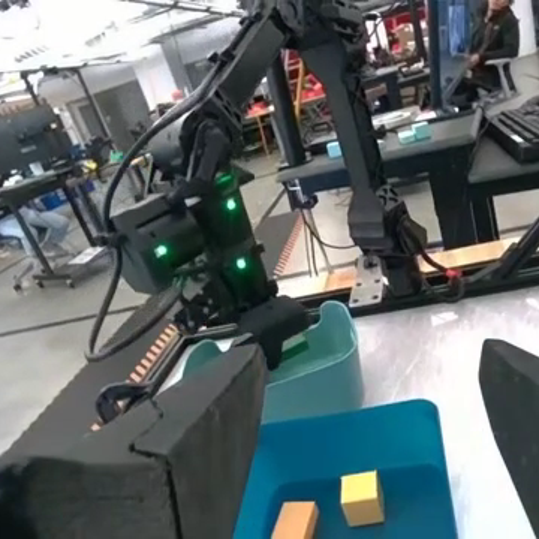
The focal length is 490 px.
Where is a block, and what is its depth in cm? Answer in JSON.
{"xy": [361, 493], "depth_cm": 40.1}
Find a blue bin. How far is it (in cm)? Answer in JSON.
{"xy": [384, 439], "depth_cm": 45.0}
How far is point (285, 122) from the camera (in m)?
1.08
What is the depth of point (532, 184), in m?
0.97
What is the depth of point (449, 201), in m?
1.07
